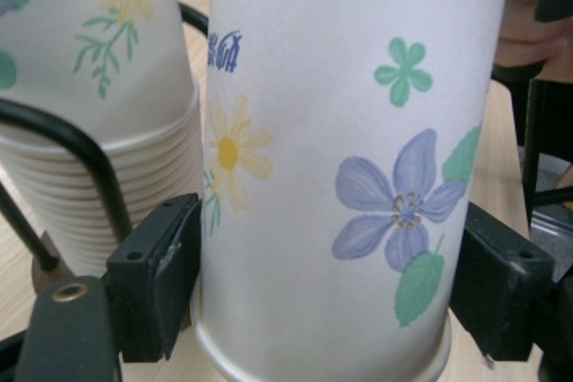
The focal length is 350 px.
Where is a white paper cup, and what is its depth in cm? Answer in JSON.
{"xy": [348, 84], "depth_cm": 4.6}
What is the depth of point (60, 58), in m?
0.085
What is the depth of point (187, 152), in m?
0.130
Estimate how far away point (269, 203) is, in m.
0.053
